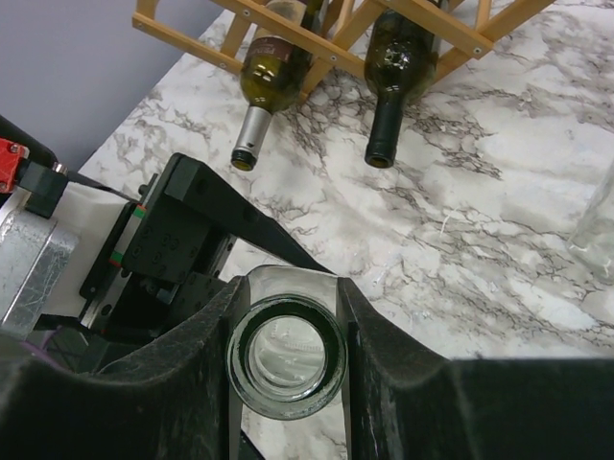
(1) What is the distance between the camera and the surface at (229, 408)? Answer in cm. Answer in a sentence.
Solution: The distance from the camera to the surface at (229, 408) is 10.8 centimetres.
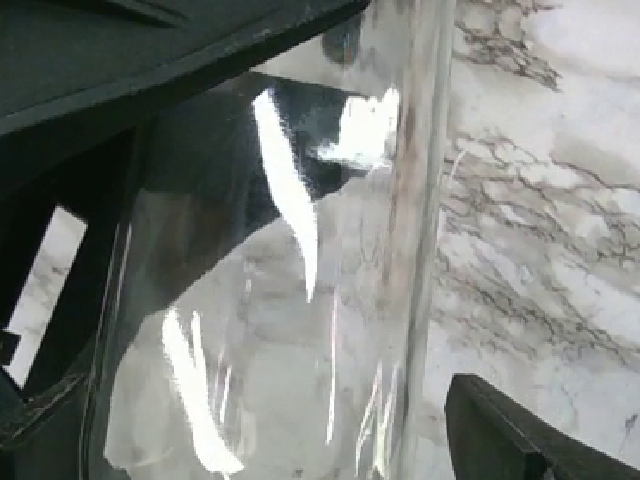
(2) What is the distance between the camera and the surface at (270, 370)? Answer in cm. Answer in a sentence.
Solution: The distance from the camera to the surface at (270, 370) is 13.2 centimetres.
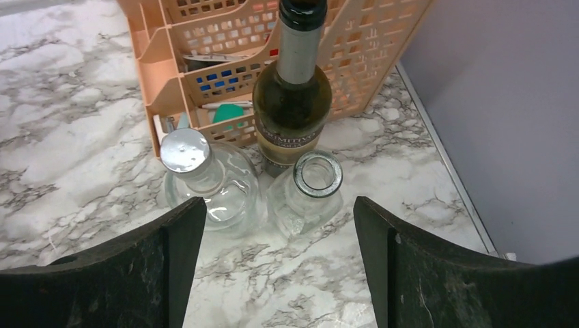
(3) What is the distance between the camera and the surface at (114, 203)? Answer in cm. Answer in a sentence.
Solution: The distance from the camera to the surface at (114, 203) is 41.3 centimetres.
